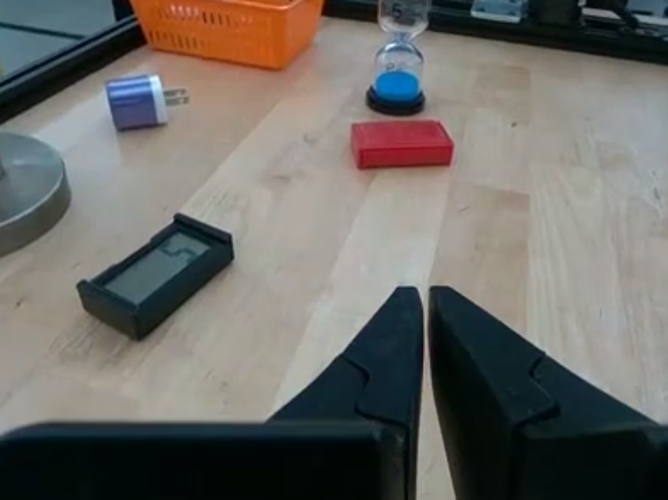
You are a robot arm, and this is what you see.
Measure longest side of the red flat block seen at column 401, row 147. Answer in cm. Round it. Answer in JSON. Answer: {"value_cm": 6}
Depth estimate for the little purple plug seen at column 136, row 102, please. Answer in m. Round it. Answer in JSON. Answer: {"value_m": 0.36}
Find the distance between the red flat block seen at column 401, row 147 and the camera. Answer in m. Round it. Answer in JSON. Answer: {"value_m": 0.34}
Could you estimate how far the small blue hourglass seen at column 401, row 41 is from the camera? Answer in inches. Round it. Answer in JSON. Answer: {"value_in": 16}
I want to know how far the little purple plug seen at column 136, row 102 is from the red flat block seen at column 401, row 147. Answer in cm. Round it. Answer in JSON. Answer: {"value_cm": 17}
